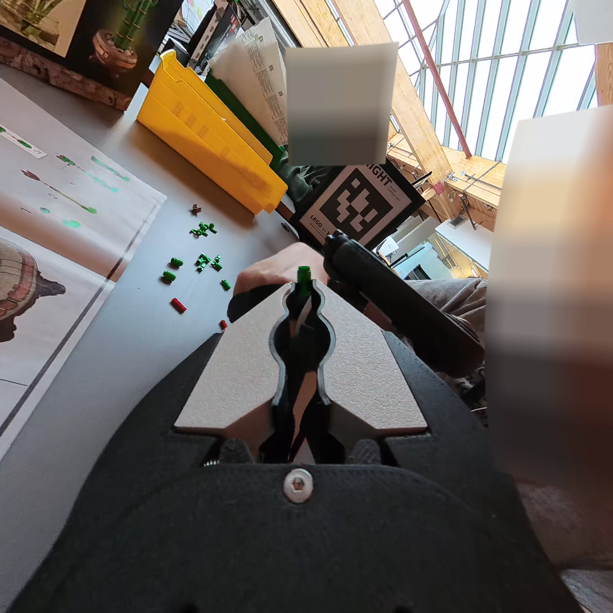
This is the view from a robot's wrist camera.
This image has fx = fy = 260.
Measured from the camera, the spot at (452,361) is 138 mm away.
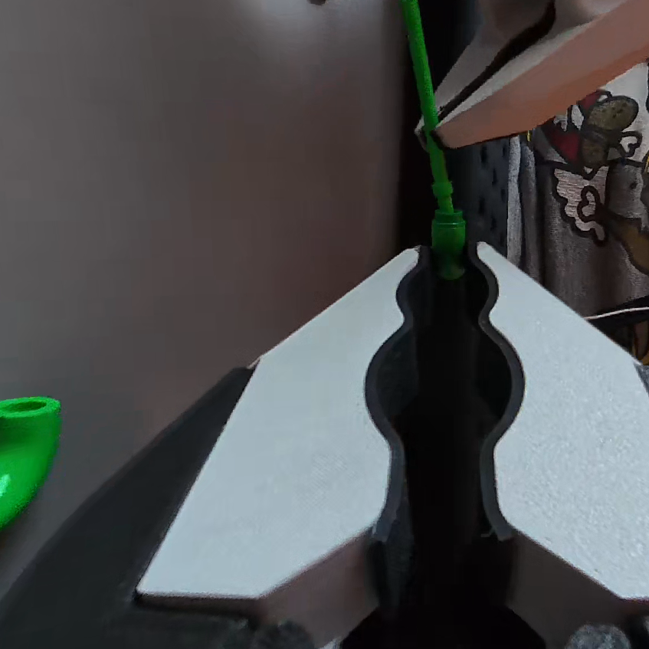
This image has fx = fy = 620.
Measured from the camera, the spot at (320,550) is 71 mm away.
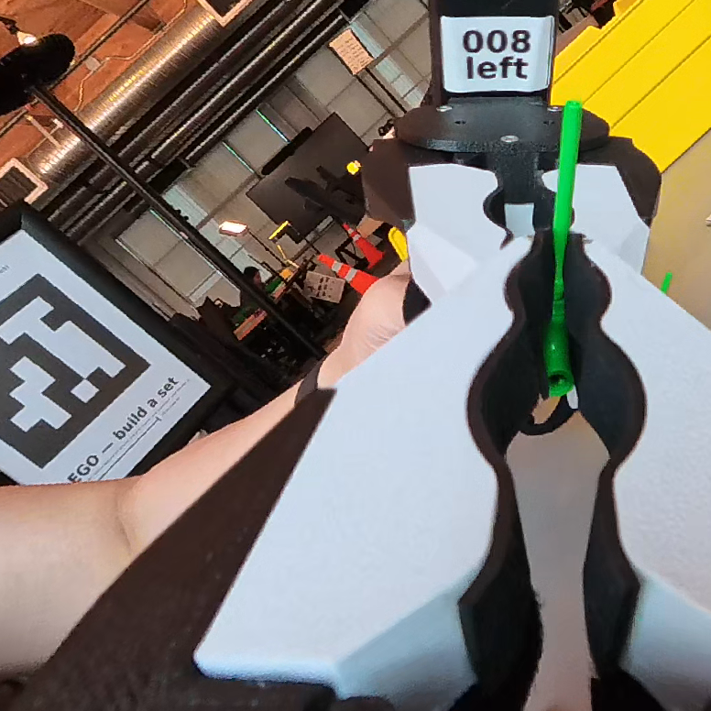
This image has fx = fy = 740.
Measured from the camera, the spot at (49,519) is 465 mm away.
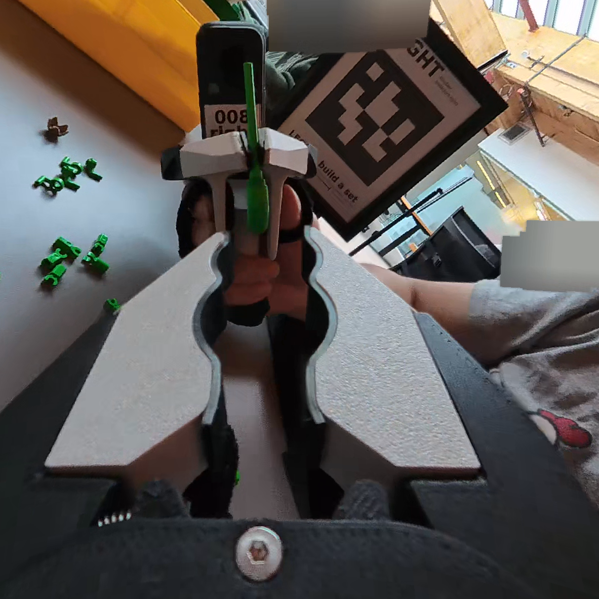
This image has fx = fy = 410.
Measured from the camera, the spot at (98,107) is 339 mm away.
